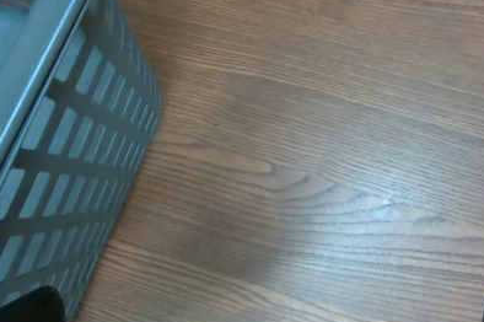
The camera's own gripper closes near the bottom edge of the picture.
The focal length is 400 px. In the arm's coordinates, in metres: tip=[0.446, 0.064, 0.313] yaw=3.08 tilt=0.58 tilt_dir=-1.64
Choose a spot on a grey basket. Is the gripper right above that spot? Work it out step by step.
Grey basket: at (17, 96)
Spot straight below the gripper: (264, 239)
Error right in the image ≈ -0.094 m
Error up in the image ≈ 0.066 m
Image right, in the arm's axes = (cos(yaw), sin(yaw)) = (cos(3.08), sin(3.08)) = (-0.998, 0.062)
Image up, in the arm's axes = (-sin(yaw), cos(yaw)) = (-0.062, -0.998)
Move = error right * image right + error up * image up = -0.094 * (-0.998, 0.062) + 0.066 * (-0.062, -0.998) = (0.090, -0.072) m
Goal = tip + move = (0.446, 0.064) + (0.090, -0.072) = (0.536, -0.008) m
Distance to move = sqrt(0.090^2 + (-0.072)^2) = 0.115 m
Lined up (within 0.02 m)? 0.115 >= 0.02, so no
